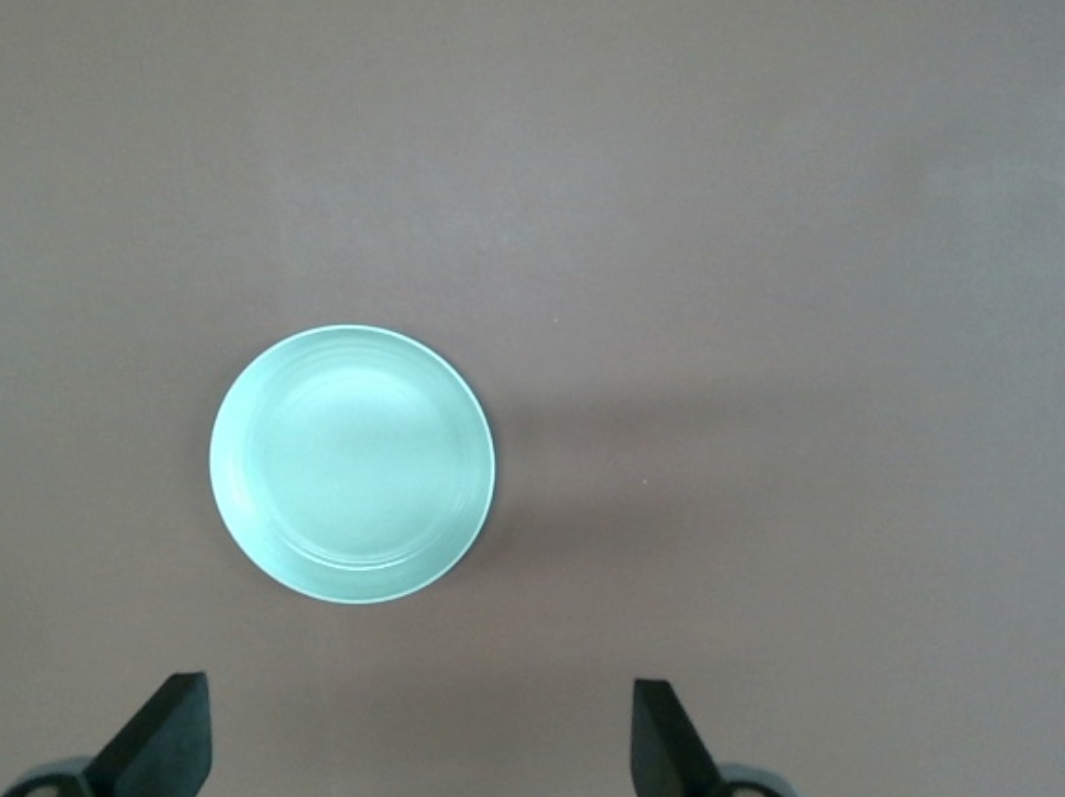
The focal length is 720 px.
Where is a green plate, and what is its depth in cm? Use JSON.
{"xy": [354, 463], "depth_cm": 52.1}
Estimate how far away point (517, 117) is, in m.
0.484
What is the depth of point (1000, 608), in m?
0.534
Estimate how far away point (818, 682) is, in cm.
54.6
